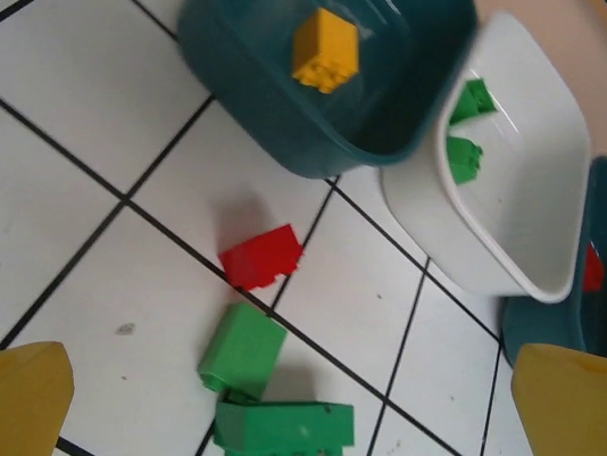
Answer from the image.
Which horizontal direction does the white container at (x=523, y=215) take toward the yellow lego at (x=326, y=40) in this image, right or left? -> left
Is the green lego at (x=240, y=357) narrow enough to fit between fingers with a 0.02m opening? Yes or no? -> no
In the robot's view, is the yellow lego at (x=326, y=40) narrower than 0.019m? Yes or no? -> no
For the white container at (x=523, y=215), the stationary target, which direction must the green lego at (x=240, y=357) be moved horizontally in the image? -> right
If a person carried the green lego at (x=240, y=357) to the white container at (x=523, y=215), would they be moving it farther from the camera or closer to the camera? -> farther
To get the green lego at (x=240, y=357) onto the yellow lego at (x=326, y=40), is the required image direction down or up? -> up
